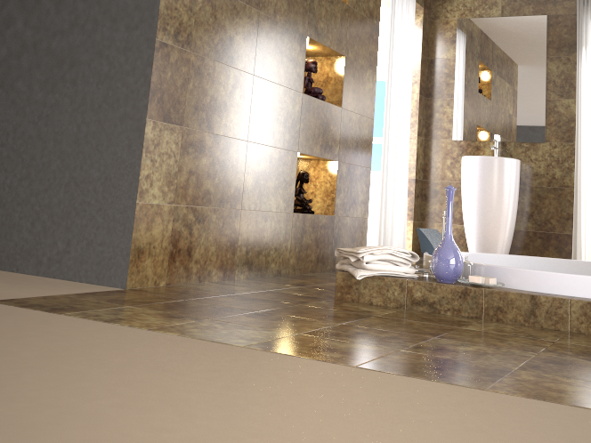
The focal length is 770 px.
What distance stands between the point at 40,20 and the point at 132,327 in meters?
1.93

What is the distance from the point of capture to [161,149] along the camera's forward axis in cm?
344

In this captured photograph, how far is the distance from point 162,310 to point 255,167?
60.1 inches

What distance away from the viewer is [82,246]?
345cm

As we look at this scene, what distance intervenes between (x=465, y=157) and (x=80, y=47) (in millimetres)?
3560

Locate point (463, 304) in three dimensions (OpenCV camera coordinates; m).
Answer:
(0.69, 0.33, 3.31)

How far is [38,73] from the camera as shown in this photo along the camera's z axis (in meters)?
3.63

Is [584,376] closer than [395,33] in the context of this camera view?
Yes

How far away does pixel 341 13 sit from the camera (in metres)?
5.01

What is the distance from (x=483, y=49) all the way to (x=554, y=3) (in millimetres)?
701

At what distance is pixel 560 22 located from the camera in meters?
6.19

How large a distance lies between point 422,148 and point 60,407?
18.0 ft

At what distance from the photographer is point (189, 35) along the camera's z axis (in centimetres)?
353

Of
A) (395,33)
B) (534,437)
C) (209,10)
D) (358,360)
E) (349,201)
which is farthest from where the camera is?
(395,33)

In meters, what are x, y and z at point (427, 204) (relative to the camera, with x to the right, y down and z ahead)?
(1.13, -0.15, 6.70)

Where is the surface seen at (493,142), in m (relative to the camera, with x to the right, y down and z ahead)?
(1.66, -0.65, 6.44)

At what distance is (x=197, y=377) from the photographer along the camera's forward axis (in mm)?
1820

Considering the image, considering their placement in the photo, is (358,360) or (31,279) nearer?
(358,360)

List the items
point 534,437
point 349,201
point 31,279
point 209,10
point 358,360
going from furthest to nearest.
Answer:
point 349,201 > point 209,10 > point 31,279 > point 358,360 > point 534,437

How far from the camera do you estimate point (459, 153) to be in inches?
259

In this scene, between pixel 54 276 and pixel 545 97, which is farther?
pixel 545 97

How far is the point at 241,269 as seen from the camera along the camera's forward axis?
13.6 ft

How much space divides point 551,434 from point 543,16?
5347mm
